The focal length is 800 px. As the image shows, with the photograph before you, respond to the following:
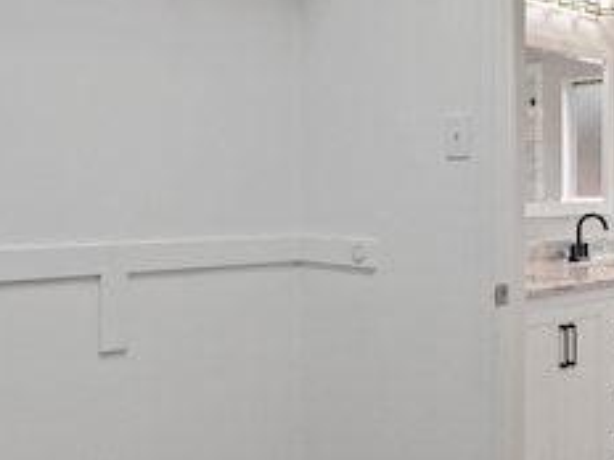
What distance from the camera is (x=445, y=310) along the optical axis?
2.27 meters

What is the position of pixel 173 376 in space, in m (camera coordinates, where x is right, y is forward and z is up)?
(-0.41, 2.40, -0.44)

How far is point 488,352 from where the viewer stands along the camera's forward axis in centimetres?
216

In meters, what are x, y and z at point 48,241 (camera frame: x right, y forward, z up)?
(-0.70, 2.12, -0.03)

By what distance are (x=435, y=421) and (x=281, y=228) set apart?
79 cm

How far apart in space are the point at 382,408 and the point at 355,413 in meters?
0.12

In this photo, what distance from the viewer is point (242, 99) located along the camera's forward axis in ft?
8.37

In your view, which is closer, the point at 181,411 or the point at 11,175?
the point at 11,175

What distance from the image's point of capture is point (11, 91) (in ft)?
6.70

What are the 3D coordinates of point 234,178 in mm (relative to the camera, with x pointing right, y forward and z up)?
(-237, 2540, 166)

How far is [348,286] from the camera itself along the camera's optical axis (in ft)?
8.37

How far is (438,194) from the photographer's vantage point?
227 cm

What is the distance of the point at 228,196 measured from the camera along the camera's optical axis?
2.53 m

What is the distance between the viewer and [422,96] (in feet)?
7.57

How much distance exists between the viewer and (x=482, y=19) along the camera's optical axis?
2.14 metres

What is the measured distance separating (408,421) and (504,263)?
22.3 inches

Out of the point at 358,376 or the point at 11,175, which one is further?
the point at 358,376

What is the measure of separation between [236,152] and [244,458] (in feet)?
3.23

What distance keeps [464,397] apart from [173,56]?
50.8 inches

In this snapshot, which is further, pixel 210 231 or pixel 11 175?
pixel 210 231

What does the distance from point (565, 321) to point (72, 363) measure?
1.69 meters
